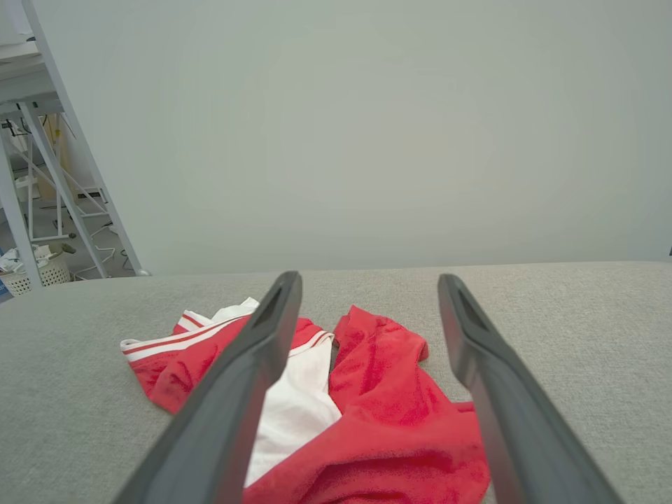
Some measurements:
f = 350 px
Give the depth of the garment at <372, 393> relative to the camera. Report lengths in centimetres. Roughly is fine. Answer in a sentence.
The distance between the lens and the garment at <372, 393> is 23 cm.
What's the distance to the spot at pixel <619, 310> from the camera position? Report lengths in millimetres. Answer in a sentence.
The depth of the spot at pixel <619, 310> is 324 mm.
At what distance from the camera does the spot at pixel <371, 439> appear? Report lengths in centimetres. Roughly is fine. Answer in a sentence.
The camera is separated from the spot at pixel <371, 439> by 18 cm.
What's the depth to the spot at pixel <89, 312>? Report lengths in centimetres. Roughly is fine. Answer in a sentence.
The depth of the spot at pixel <89, 312> is 47 cm.
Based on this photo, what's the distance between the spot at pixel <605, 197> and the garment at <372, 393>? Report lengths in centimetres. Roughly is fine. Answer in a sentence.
A string stretched from the spot at pixel <605, 197> to the garment at <372, 393> would measure 56 cm.
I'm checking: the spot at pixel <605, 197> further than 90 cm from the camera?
No.
